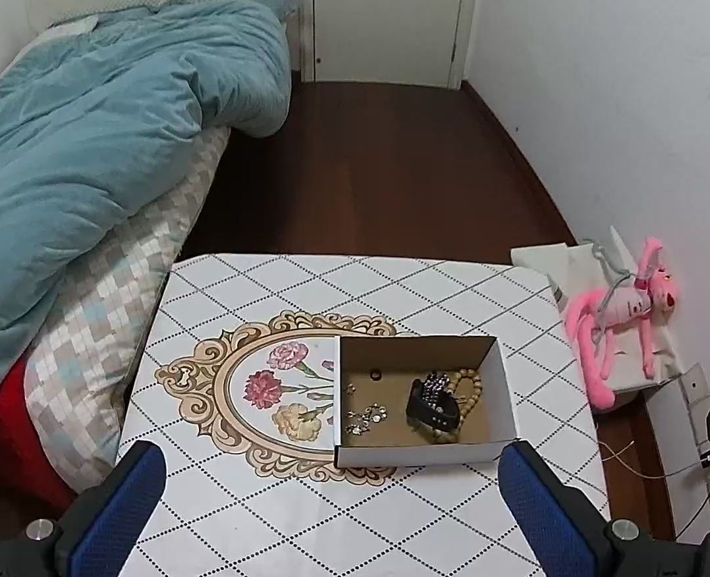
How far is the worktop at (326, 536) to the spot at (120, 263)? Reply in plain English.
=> Around 46.3 cm, point to point.
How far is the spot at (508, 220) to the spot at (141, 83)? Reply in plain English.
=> Around 123.6 cm, point to point.
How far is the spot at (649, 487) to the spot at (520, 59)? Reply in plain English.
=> Around 165.6 cm, point to point.
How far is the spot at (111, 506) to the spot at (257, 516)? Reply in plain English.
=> Around 33.2 cm, point to point.
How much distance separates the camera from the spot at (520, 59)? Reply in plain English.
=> 145.7 cm or so.
